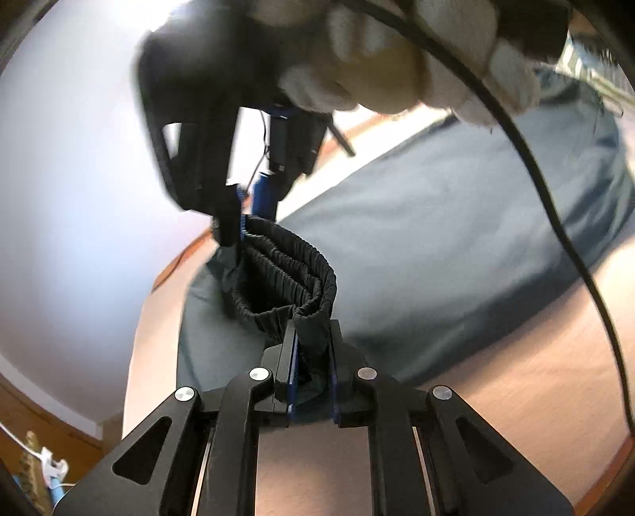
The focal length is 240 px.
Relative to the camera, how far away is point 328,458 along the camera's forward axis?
0.109m

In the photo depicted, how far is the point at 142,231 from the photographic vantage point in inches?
16.65

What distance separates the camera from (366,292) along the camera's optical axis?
0.601 ft

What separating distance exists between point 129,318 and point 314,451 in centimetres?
63.8

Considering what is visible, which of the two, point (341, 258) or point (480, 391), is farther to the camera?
point (341, 258)

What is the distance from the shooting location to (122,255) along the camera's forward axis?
16.79 inches

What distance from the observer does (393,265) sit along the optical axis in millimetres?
188

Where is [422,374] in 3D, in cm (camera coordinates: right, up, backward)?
(6.2, -6.2, -11.9)

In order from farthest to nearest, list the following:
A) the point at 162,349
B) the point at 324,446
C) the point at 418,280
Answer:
1. the point at 162,349
2. the point at 418,280
3. the point at 324,446

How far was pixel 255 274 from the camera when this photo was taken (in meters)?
0.144

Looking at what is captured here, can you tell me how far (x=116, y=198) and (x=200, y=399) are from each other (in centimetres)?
49.6

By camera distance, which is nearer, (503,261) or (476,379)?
(476,379)

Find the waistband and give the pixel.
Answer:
(286,270)

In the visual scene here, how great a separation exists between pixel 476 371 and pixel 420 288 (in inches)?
2.86

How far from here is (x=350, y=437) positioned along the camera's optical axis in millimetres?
114

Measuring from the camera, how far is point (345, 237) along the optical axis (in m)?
0.240

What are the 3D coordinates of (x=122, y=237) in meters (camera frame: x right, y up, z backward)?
(-0.413, 0.061, -0.408)

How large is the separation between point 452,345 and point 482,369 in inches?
0.97
